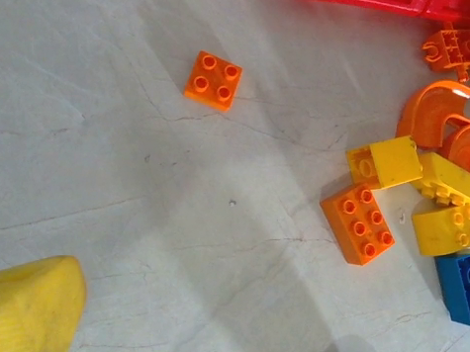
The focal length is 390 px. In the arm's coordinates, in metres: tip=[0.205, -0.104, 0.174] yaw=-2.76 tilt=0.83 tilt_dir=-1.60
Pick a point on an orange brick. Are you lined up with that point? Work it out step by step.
Orange brick: at (215, 78)
Spot straight below the gripper: (170, 257)
Offset right in the picture ≈ 0.018 m
Offset up in the picture ≈ 0.112 m
Picture right, in the arm's axes = (cos(yaw), sin(yaw)) = (cos(-2.76), sin(-2.76)) = (-0.928, -0.372)
Picture up, in the arm's axes = (-sin(yaw), cos(yaw)) = (0.372, -0.928)
Move = offset right · picture right + offset up · picture up = 0.018 · (-0.928, -0.372) + 0.112 · (0.372, -0.928) = (0.025, -0.111) m
Target = tip + move = (0.205, -0.104) + (0.025, -0.111) = (0.230, -0.215) m
Distance to move = √(0.025² + (-0.111)²) = 0.114 m
Lined up (within 0.02 m)? 0.114 ≥ 0.02, so no
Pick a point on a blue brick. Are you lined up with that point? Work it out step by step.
Blue brick: at (456, 267)
Spot straight below the gripper: (170, 257)
Offset right in the picture ≈ 0.201 m
Offset up in the picture ≈ -0.011 m
Picture right, in the arm's axes = (cos(yaw), sin(yaw)) = (cos(-2.76), sin(-2.76)) = (-0.928, -0.372)
Picture up, in the arm's axes = (-sin(yaw), cos(yaw)) = (0.372, -0.928)
Move = offset right · picture right + offset up · picture up = 0.201 · (-0.928, -0.372) + (-0.011) · (0.372, -0.928) = (-0.191, -0.065) m
Target = tip + move = (0.205, -0.104) + (-0.191, -0.065) = (0.014, -0.169) m
Distance to move = √((-0.191)² + (-0.065)²) = 0.202 m
Lined up (within 0.02 m)? 0.202 ≥ 0.02, so no
